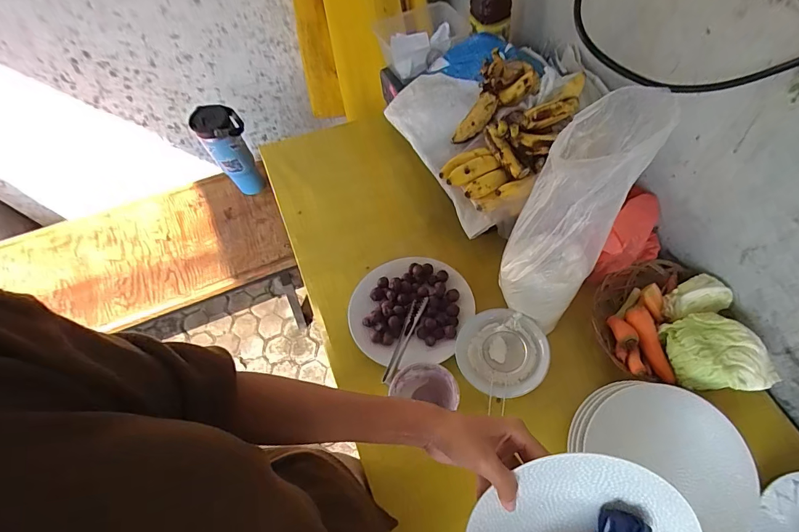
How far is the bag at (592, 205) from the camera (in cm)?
52.6
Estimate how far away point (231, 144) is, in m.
0.98
